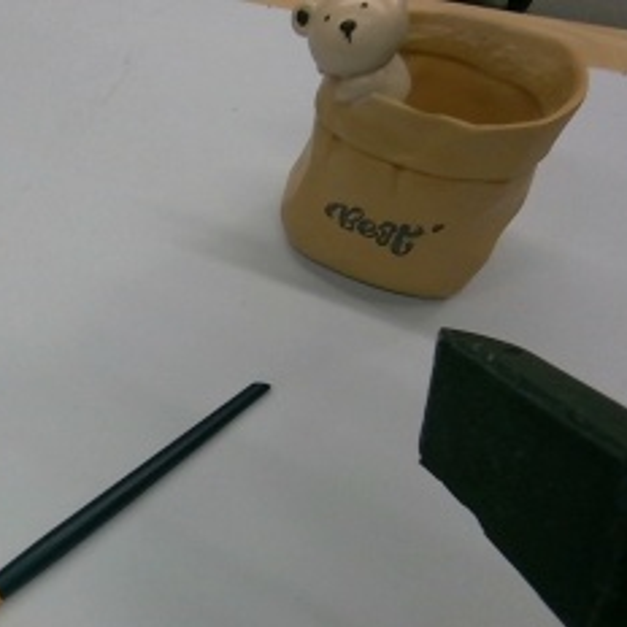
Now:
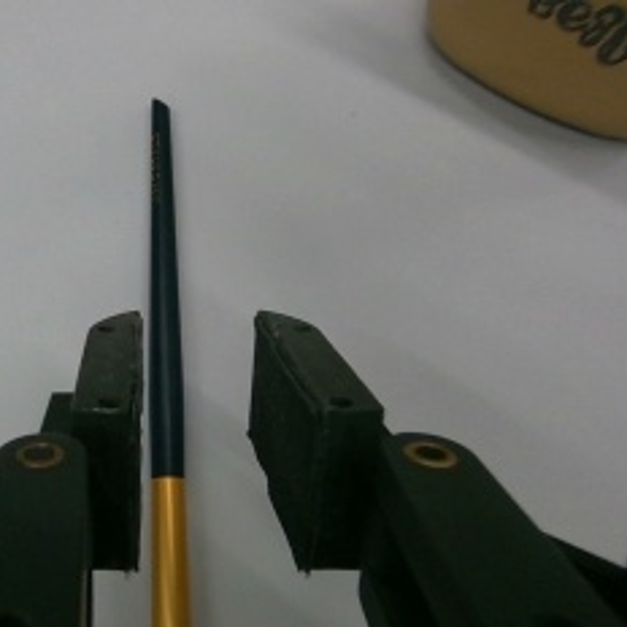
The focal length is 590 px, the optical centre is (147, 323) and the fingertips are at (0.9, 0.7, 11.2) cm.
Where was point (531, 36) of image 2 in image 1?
[348, 241]
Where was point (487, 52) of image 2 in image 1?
[326, 250]
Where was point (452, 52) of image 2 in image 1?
[305, 250]
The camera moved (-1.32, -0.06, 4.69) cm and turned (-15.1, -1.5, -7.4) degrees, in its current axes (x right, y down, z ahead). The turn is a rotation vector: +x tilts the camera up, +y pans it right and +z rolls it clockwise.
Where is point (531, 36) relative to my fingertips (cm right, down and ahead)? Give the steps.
Match in image 1: (348, 241)
Lens distortion: small
With the camera's turn undone = (348, 241) rotated by (15.1, 1.5, 7.4) degrees = (400, 102)
Shift in x = 400 − 531 = -131 px
Pixels from centre = 400 − 147 = 253 px
Depth = (focal length × move right − pixels from centre × move ahead) ÷ shift = (590 × (-1.32) − 253 × 4.69) ÷ (-131) = (-778.8 − 1186.57) ÷ (-131) = -1965.37 ÷ (-131) = 15.0 cm
Right of the camera ≈ 9.9 cm
Down from the camera ≈ -7.4 cm
From the fingertips = (right, down, depth) − fingertips = (9.9, -7.4, 15.0) − (0.9, 0.7, 11.2) = (9.0, -8.1, 3.8) cm
Would closing now pinch that exact spot? no
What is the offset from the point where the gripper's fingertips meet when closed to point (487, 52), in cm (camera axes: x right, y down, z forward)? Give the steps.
Match in image 1: (326, 250)
Lens distortion: small
With the camera's turn undone = (326, 250) rotated by (15.1, 1.5, 7.4) degrees = (375, 109)
Shift in x = 375 − 487 = -112 px
Pixels from centre = 375 − 147 = 228 px
Depth = (focal length × move right − pixels from centre × move ahead) ÷ shift = (590 × (-1.32) − 228 × 4.69) ÷ (-112) = (-778.8 − 1069.32) ÷ (-112) = -1848.12 ÷ (-112) = 16.5 cm
Right of the camera ≈ 9.6 cm
Down from the camera ≈ -7.7 cm
From the fingertips = (right, down, depth) − fingertips = (9.6, -7.7, 16.5) − (0.9, 0.7, 11.2) = (8.7, -8.4, 5.3) cm
Would closing now pinch that exact spot? no
